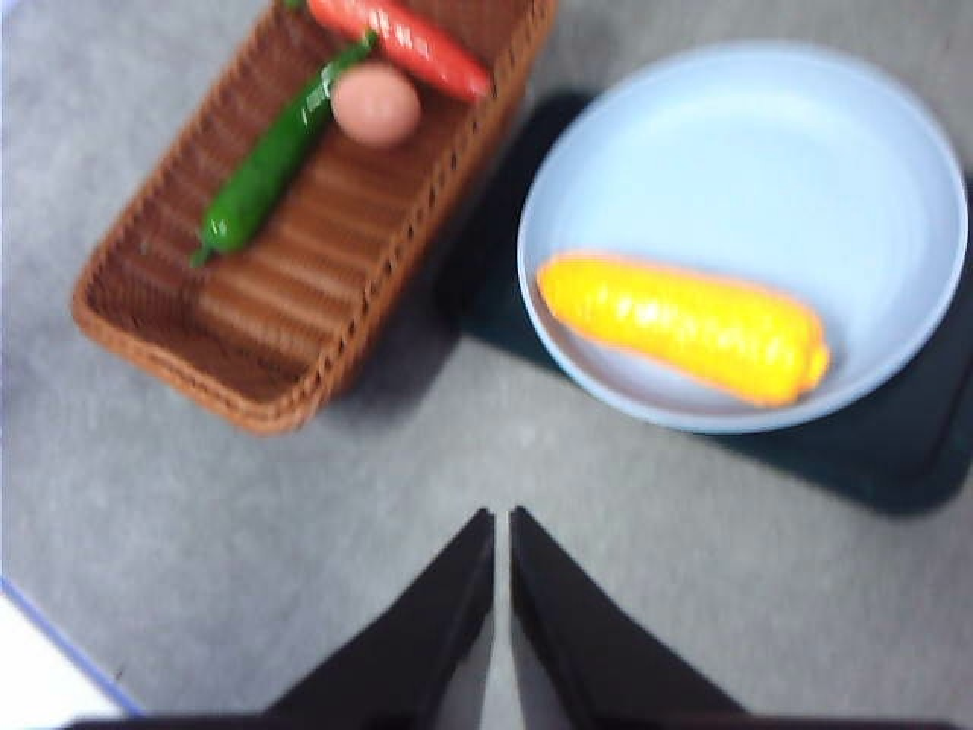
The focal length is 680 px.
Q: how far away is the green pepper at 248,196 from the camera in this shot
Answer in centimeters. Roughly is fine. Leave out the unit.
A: 42
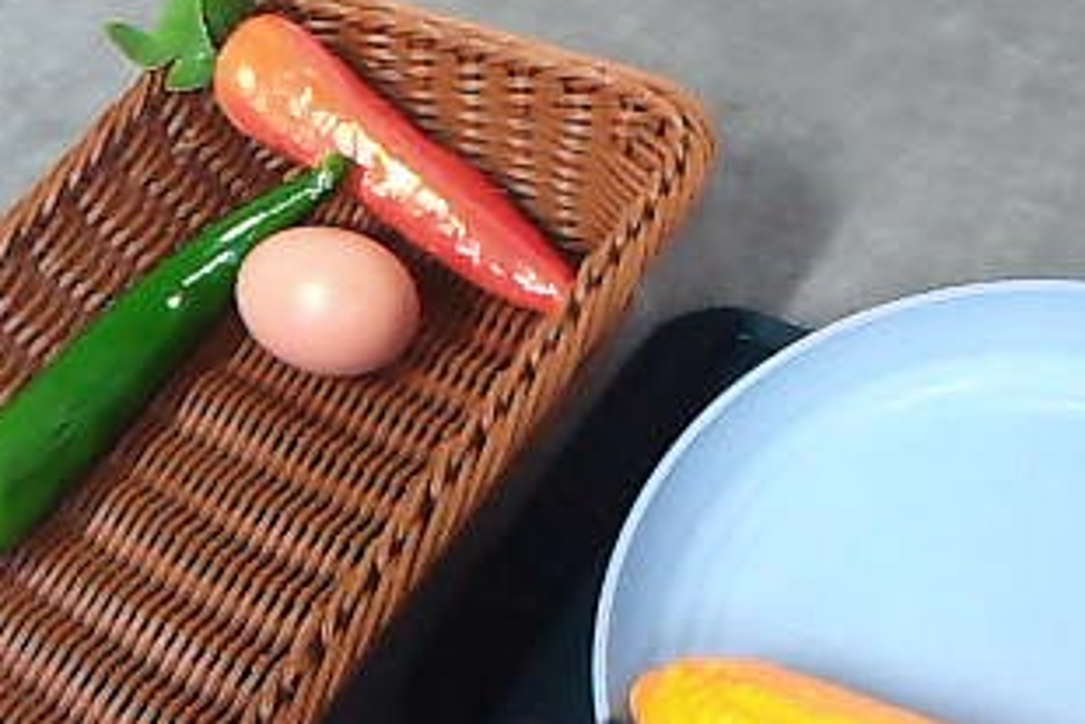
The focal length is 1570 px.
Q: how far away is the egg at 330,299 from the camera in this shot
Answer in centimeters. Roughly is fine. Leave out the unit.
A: 46
